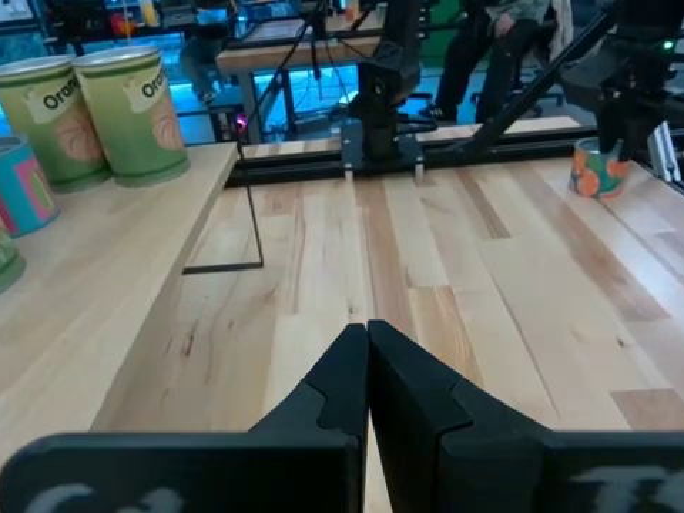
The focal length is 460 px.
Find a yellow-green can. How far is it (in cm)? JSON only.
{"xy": [36, 84], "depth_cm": 35.1}
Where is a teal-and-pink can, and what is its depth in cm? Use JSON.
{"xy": [4, 163], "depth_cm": 31.1}
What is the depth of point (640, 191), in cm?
59.4
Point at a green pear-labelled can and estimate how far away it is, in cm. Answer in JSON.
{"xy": [121, 71], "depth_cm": 34.2}
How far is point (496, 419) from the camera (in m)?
0.061
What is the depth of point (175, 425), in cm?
36.1
